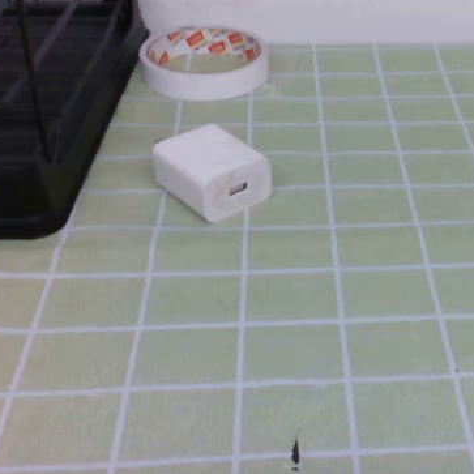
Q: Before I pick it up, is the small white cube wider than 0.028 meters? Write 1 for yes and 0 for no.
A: 1
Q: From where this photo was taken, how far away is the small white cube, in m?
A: 0.443 meters
